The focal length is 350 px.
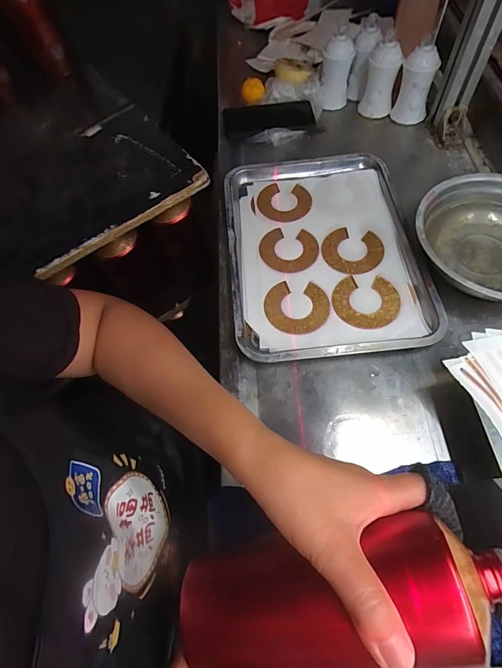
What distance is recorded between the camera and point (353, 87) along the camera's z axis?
0.642 m

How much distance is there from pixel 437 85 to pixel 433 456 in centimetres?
58.5

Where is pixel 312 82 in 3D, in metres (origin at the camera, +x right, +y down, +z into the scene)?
(0.114, -0.468, 0.644)

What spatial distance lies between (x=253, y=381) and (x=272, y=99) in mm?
563

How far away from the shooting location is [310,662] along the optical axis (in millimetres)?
196

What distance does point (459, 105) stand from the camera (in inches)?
22.31

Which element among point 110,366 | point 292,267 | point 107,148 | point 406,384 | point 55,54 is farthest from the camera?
point 55,54

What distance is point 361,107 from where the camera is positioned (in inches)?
25.28

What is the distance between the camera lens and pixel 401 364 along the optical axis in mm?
416

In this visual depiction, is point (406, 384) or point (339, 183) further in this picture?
point (339, 183)

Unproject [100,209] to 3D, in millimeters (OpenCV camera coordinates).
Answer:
(-199, -166, 460)

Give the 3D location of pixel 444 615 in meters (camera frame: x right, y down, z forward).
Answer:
(0.105, 0.153, 0.188)

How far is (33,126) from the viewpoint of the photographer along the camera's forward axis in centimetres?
60.9

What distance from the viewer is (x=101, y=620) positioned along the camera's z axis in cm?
21.6

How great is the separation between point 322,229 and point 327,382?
235 millimetres

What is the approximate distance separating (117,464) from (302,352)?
229 mm

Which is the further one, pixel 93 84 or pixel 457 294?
pixel 93 84

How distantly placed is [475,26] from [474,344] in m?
0.459

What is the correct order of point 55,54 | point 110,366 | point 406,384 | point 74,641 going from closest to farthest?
point 74,641 < point 110,366 < point 406,384 < point 55,54

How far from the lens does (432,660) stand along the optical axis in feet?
0.603

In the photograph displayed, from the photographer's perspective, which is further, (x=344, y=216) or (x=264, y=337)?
(x=344, y=216)

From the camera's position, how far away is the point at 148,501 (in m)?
0.301

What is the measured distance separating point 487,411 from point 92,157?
2.092 ft
